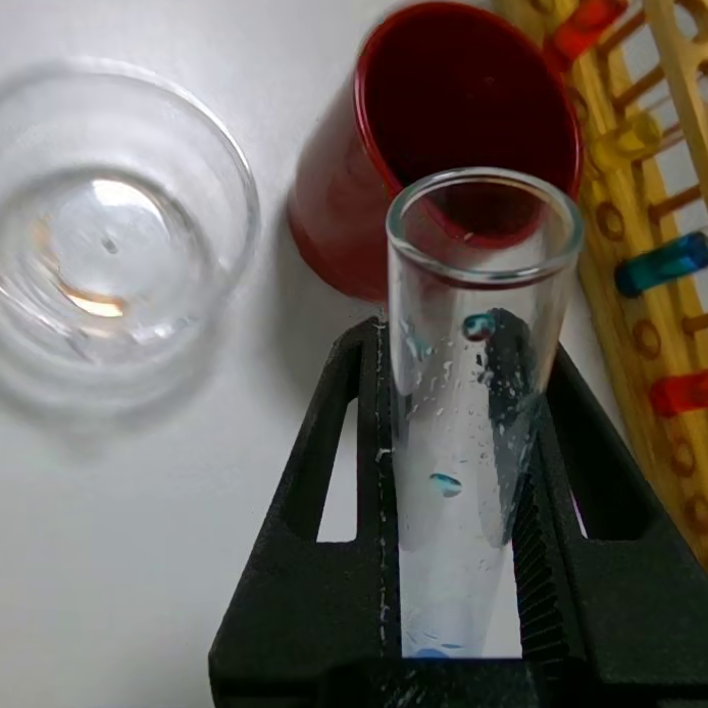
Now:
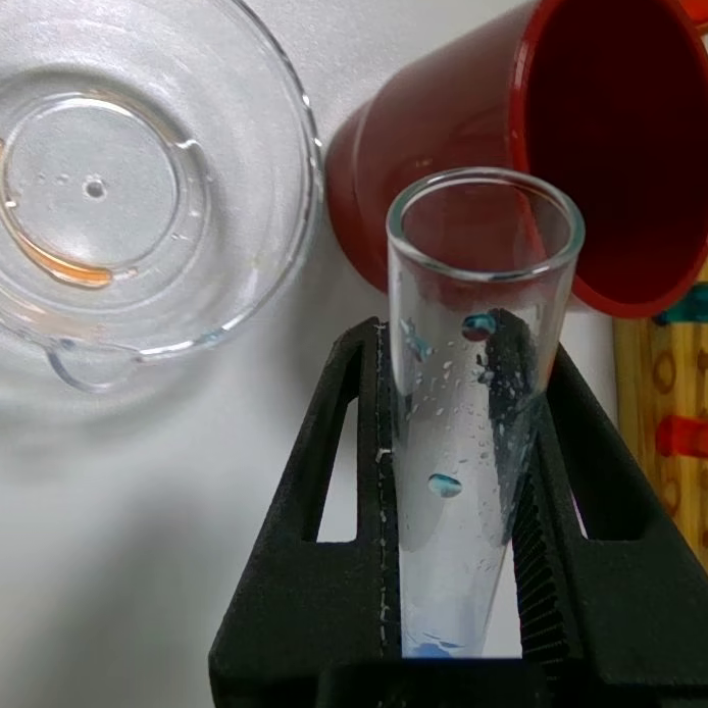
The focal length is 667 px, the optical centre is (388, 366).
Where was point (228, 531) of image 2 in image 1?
[243, 498]
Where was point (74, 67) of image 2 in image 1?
[87, 164]
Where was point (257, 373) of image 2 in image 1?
[252, 370]
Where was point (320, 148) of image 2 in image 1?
[282, 194]
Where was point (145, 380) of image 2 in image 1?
[163, 380]
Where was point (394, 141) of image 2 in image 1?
[314, 165]
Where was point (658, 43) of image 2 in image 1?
[497, 48]
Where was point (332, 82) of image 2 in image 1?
[285, 144]
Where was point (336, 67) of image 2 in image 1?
[286, 134]
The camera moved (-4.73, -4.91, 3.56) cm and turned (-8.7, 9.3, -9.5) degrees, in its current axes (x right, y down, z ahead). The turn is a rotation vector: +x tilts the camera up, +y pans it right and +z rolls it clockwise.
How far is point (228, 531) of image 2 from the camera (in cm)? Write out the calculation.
In image 1: (243, 498)
Lens distortion: small
Without the rotation = (243, 498) rotated by (8.7, -9.3, 9.5) degrees = (116, 364)
Disparity in y = 364 - 531 = -167 px
Pixels from centre = 364 - 366 = -2 px
Depth = (focal length * move down - pixels from centre * move ahead) / disparity = (667 * (-4.91) - (-2) * 3.56) / (-167) = (-3274.97 - (-7.12)) / (-167) = -3267.85 / (-167) = 19.6 cm
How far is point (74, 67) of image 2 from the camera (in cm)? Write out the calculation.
In image 1: (87, 164)
Lens distortion: small
Without the rotation = (87, 164) rotated by (8.7, -9.3, 9.5) degrees = (-28, -44)
Disparity in y = -44 - 67 = -111 px
Pixels from centre = -44 - 366 = -410 px
Depth = (focal length * move down - pixels from centre * move ahead) / disparity = (667 * (-4.91) - (-410) * 3.56) / (-111) = (-3274.97 - (-1459.6)) / (-111) = -1815.37 / (-111) = 16.4 cm
